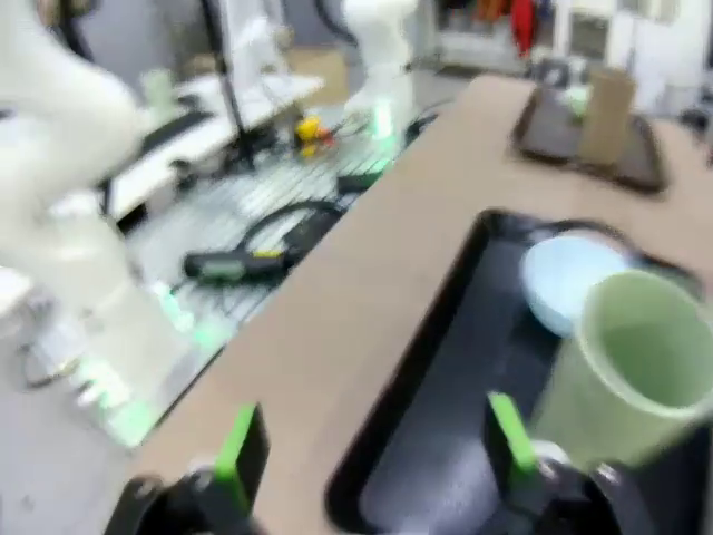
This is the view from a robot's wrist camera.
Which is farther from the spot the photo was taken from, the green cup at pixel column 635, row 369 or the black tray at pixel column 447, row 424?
the black tray
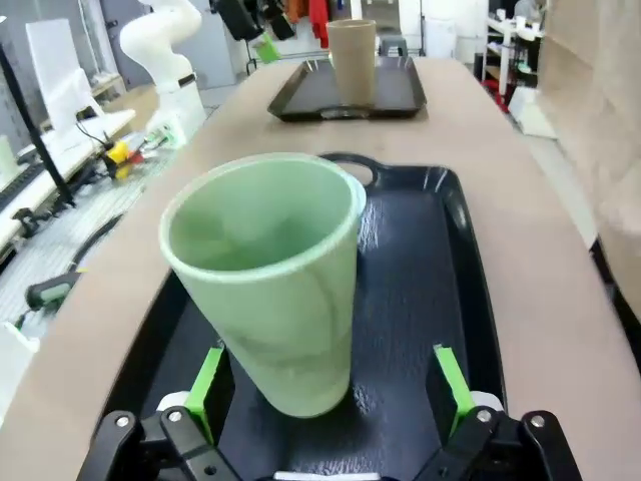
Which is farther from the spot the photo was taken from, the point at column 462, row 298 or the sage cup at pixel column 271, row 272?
the point at column 462, row 298
